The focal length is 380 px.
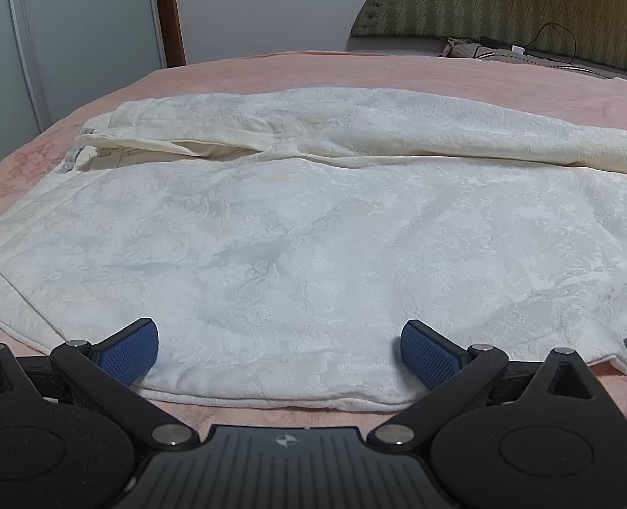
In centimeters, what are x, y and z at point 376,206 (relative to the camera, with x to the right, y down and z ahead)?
(4.0, -3.0, 23.5)

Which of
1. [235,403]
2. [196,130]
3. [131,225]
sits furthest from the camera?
[196,130]

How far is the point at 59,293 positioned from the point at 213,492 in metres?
0.178

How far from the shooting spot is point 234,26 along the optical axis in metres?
1.443

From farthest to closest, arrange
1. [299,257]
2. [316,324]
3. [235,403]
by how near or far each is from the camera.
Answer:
[299,257]
[316,324]
[235,403]

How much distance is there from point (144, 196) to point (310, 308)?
6.47 inches

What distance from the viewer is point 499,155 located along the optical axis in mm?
264

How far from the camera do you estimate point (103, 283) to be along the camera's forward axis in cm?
18.2

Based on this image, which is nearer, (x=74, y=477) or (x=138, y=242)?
(x=74, y=477)

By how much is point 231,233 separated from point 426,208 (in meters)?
0.120

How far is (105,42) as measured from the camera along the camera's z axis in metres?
1.035

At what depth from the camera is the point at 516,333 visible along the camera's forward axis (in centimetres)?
14.6

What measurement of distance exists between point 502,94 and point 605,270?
1.379 ft

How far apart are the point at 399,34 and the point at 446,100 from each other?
49.37 inches

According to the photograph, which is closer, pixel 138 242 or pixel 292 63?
pixel 138 242

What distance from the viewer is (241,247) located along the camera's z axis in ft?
0.681

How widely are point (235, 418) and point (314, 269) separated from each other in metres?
0.085

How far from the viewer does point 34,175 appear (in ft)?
1.027

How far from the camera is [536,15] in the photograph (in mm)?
1139

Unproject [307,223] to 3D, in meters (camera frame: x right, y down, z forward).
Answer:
(-0.004, -0.018, 0.224)

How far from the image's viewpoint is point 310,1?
1334 mm

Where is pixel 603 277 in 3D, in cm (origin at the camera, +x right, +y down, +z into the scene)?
(16.1, 1.6, 16.4)

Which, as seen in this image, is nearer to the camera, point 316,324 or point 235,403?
point 235,403
